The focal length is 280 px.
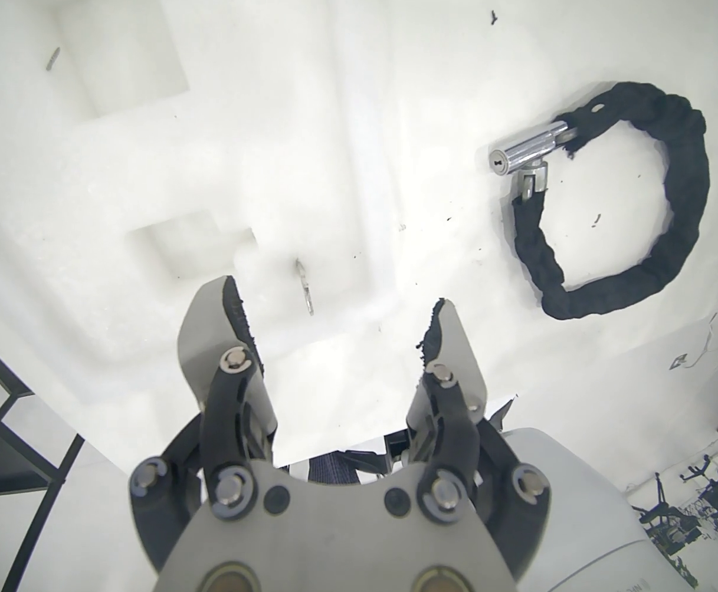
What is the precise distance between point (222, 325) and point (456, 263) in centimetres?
18.3

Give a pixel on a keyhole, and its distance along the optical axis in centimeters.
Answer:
(499, 162), 18.5 centimeters

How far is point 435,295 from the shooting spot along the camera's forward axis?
9.36 inches

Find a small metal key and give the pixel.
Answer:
(304,285)

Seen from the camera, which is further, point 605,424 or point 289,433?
point 605,424

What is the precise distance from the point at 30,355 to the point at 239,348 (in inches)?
7.97

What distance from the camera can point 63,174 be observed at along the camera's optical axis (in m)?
0.11

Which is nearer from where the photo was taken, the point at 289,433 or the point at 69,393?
the point at 69,393

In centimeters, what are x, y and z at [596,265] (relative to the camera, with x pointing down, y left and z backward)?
(-2.9, -22.8, -27.7)

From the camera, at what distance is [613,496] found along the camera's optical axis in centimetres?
35.8

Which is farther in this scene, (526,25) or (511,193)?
(511,193)

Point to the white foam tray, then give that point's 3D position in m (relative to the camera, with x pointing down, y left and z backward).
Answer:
(155,155), at (-0.063, 0.091, -0.117)

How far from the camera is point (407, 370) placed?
0.28 meters

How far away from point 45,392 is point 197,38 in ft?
0.85

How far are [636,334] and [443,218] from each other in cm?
35.6

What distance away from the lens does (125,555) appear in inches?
47.91

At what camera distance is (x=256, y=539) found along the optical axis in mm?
50

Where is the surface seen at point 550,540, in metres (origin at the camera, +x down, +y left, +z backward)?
(0.294, -0.232, -0.323)

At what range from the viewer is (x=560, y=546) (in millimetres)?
315

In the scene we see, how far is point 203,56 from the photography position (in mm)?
106
